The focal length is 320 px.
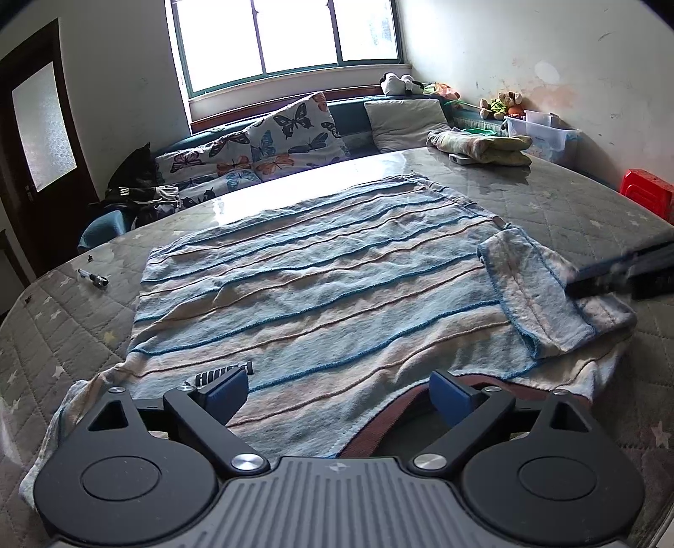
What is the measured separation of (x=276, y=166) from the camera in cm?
173.0

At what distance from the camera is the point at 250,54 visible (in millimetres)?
2093

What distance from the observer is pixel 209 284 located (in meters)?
0.306

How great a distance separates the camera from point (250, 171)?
1694mm

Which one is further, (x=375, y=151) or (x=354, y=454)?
(x=375, y=151)

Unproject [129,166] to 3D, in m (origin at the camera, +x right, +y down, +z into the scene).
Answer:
(-1.311, -0.804, 1.494)

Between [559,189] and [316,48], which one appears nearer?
[559,189]

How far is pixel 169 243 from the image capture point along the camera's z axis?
0.422 meters

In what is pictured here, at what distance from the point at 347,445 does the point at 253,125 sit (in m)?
1.956

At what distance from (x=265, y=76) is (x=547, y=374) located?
3025 millimetres

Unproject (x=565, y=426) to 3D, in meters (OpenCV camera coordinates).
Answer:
(0.069, 0.040, 0.072)

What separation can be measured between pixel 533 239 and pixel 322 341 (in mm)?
262

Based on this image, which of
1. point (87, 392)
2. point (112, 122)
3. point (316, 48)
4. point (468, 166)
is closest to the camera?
point (87, 392)

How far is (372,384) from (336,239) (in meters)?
0.204

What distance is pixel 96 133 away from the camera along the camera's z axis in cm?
139.1

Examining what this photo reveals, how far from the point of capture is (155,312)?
277 millimetres

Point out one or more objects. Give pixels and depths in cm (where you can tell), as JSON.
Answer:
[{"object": "window", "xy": [286, 38]}, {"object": "striped sweater", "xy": [319, 287], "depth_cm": 28.1}, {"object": "big table", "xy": [590, 202], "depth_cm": 36.9}]

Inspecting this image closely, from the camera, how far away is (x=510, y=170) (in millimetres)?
492
